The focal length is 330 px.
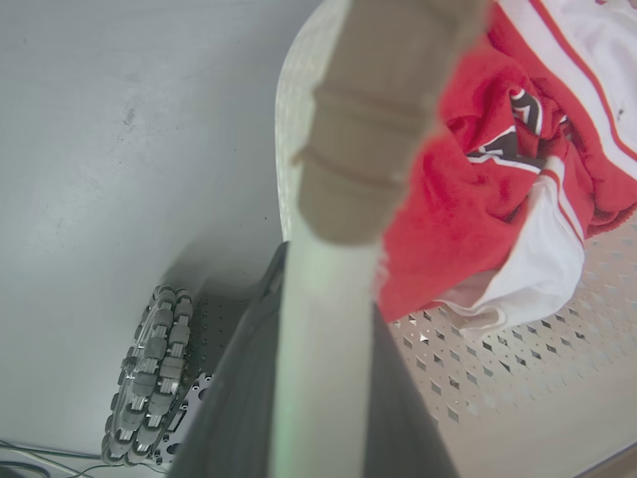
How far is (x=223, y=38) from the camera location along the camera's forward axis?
0.322 meters

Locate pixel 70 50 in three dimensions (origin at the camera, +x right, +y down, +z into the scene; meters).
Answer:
(-0.244, -0.185, 0.304)

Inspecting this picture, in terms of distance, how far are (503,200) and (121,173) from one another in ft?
1.282

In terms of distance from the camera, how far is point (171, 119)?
36.1 cm

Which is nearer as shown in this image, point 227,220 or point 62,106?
point 62,106

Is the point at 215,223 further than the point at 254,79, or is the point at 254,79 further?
the point at 215,223

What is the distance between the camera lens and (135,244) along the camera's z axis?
1.366 feet

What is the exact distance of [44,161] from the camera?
346 mm

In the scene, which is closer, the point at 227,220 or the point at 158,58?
the point at 158,58

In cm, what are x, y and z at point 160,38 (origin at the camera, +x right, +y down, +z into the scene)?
(-16.1, -20.5, 32.1)

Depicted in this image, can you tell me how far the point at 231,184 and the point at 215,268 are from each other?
12.8 centimetres

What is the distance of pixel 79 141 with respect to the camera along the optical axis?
1.147 ft

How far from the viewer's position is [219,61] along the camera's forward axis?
1.107 ft

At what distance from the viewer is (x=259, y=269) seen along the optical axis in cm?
47.9

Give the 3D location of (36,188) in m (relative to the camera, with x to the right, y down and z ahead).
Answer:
(-0.318, -0.057, 0.357)

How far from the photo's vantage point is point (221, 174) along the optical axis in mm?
404

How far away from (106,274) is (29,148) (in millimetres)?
169

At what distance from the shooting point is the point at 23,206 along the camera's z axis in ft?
1.184

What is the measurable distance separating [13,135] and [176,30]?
0.656ft

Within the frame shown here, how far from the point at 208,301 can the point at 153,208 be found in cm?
15.6

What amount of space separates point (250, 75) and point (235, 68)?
0.016m
